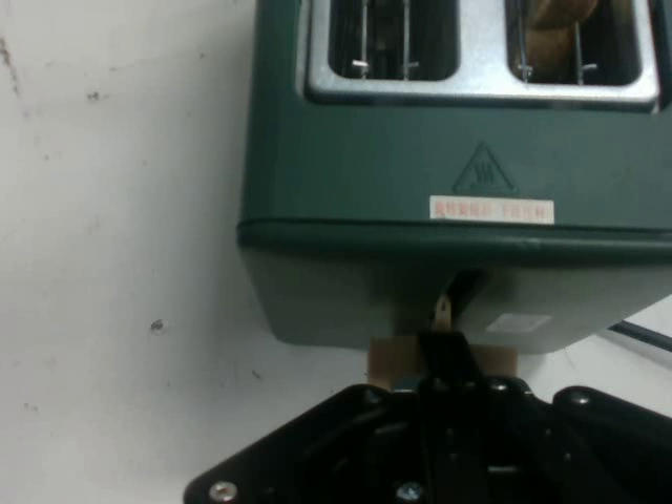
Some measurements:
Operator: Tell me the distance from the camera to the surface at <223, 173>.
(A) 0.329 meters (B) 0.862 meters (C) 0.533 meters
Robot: (A) 0.329 meters
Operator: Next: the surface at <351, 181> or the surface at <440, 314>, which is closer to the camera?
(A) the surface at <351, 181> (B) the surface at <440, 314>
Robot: (A) the surface at <351, 181>
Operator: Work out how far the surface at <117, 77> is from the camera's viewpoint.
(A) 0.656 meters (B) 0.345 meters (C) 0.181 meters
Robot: (B) 0.345 meters
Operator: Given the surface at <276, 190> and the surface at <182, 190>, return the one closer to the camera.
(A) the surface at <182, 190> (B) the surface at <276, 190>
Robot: (B) the surface at <276, 190>
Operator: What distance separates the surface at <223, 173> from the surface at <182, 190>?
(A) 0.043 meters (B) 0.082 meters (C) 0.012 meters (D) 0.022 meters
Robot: (D) 0.022 meters
